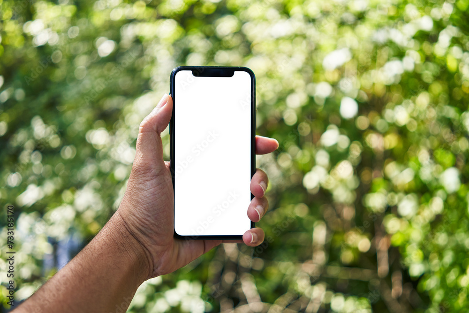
[request] Tell me if the smartphone is wider than 200mm. Yes or no?
[reply] no
[request] Depth reading at the smartphone?
[reply] about 300mm
[request] Can you estimate how long the smartphone is?
[reply] about 144mm
